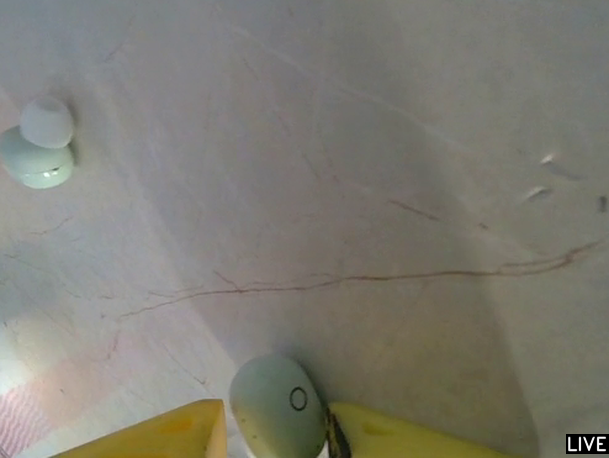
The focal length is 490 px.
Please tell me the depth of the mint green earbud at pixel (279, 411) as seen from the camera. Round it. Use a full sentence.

Measured from the camera, the mint green earbud at pixel (279, 411) is 8 cm away.

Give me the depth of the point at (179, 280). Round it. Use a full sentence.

From the viewpoint of this photo, the point at (179, 280) is 11 cm away.

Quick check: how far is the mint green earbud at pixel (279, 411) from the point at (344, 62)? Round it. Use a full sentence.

The distance from the mint green earbud at pixel (279, 411) to the point at (344, 62) is 6 cm.

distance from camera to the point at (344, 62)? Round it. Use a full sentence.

The range from the camera to the point at (344, 62) is 6 cm.

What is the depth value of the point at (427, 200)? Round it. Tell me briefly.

The point at (427, 200) sits 6 cm from the camera.

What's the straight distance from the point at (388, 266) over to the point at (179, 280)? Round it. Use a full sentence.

Going straight from the point at (388, 266) to the point at (179, 280) covers 6 cm.

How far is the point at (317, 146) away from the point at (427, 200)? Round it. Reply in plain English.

Straight-line distance, the point at (317, 146) to the point at (427, 200): 2 cm.

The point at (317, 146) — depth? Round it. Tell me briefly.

The point at (317, 146) sits 7 cm from the camera.

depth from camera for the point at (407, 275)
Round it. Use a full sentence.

Measured from the camera, the point at (407, 275) is 7 cm away.

